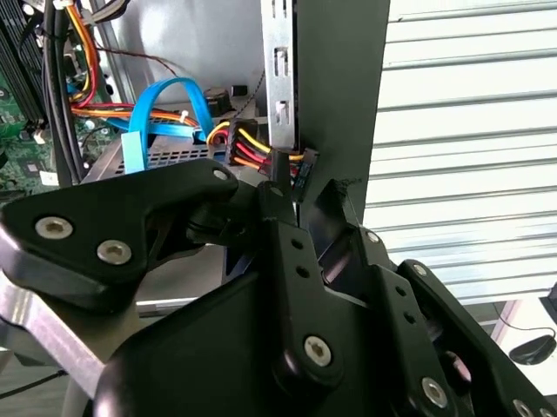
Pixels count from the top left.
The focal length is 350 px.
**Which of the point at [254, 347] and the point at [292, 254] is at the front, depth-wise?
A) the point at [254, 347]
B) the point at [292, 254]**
A

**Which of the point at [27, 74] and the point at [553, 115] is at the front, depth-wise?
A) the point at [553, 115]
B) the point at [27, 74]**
B

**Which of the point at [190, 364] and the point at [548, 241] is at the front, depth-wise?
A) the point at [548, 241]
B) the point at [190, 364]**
B

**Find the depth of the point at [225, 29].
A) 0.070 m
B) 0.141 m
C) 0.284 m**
C

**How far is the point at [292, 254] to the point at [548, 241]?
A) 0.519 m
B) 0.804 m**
A

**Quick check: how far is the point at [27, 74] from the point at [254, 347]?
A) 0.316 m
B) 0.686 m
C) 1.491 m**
A

